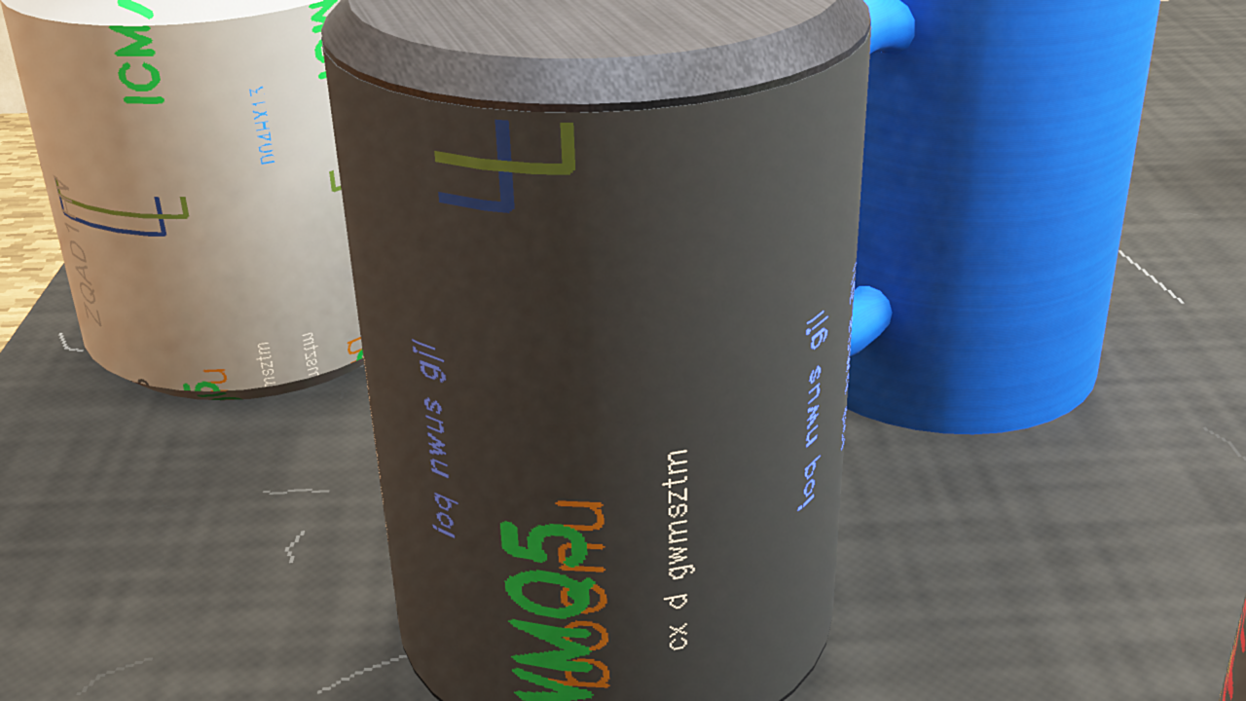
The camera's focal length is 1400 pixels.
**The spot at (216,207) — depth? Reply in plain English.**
The depth is 28.0 cm.

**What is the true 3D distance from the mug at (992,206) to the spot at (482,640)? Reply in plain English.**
It comes to 12.9 cm.

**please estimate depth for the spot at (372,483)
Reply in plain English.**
It's roughly 27.9 cm from the lens.

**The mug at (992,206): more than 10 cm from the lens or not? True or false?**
True.

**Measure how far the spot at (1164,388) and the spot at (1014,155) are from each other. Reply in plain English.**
7.7 cm or so.

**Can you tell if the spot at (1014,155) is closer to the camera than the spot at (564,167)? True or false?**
False.

